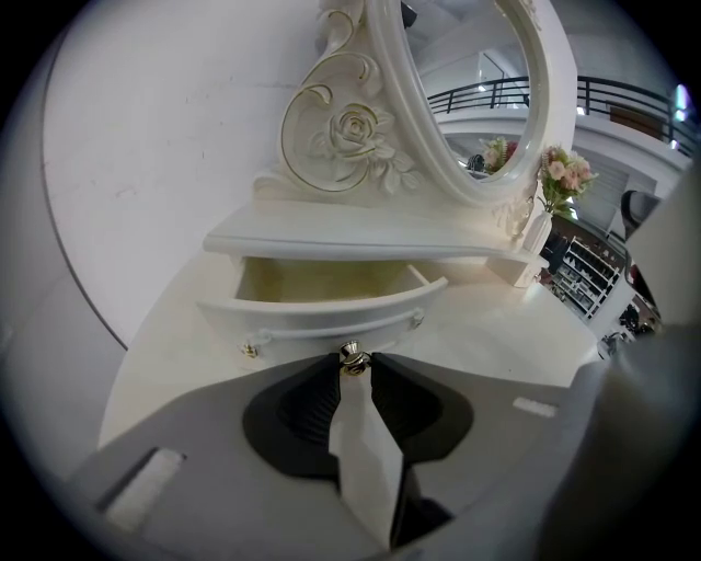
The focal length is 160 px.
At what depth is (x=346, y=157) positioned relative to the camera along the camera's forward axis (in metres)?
0.170

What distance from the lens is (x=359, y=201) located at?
8.63 inches

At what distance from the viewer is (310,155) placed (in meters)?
0.163

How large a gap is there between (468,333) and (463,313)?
0.126 feet

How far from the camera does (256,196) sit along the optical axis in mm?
177

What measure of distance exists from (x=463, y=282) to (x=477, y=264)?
0.149 m

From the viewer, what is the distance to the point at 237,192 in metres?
0.197

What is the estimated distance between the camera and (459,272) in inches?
12.39

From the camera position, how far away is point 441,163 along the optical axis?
199 mm

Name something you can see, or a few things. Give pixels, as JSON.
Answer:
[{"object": "drawer", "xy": [329, 313]}, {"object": "knob", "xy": [351, 355]}]

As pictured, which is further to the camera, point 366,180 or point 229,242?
point 366,180

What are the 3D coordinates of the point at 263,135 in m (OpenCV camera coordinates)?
(-0.120, -0.194, 0.164)

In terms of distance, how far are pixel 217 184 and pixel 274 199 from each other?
0.105 meters

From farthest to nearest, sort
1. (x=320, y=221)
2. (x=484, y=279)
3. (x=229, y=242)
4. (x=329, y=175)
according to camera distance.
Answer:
(x=484, y=279)
(x=329, y=175)
(x=320, y=221)
(x=229, y=242)

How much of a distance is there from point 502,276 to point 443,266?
0.205 m

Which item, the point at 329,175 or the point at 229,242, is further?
the point at 329,175

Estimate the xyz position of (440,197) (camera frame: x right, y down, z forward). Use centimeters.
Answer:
(15.1, -14.1, 24.8)

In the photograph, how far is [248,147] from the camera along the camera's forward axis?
16.8 cm
